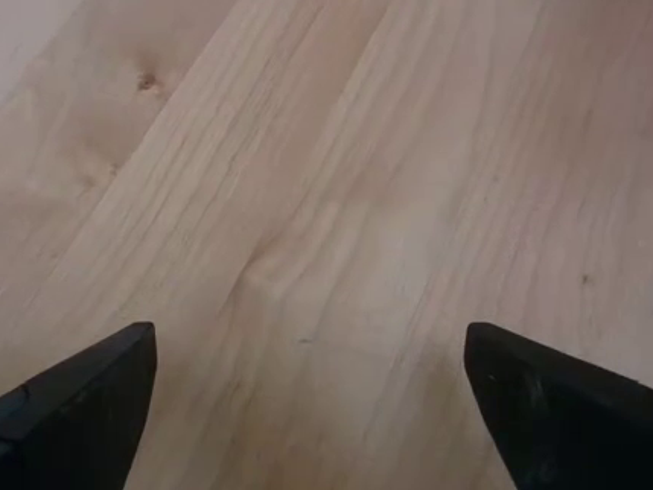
### Does the surface at column 149, row 268 appear deeper in the image than the surface at column 344, row 67?
A) Yes
B) No
B) No

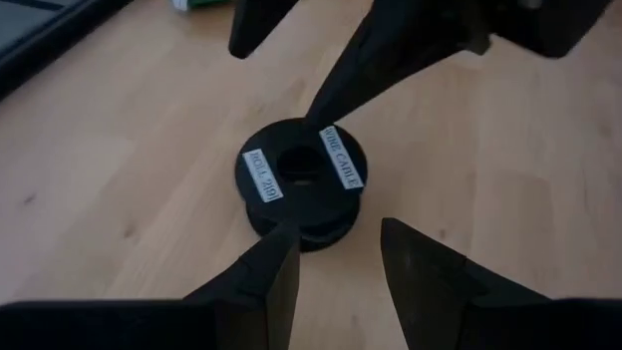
### Does the surface at column 439, row 336 appear deeper in the image than the surface at column 225, row 66?
A) Yes
B) No
B) No

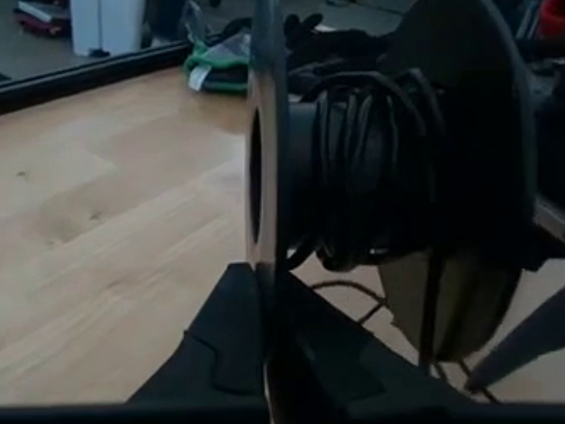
### Does the surface at column 108, row 32 appear deeper in the image than the surface at column 242, row 81?
A) Yes
B) No
A) Yes

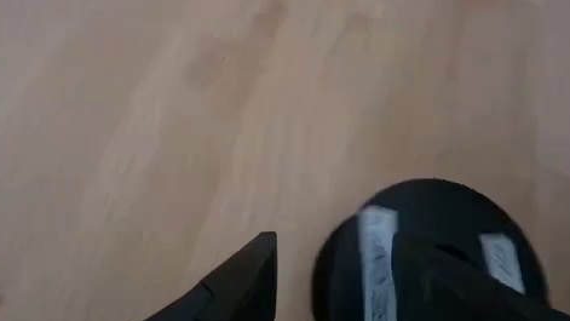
### Does the surface at column 282, row 299 appear deeper in the image than the surface at column 231, row 116?
A) No
B) Yes
A) No

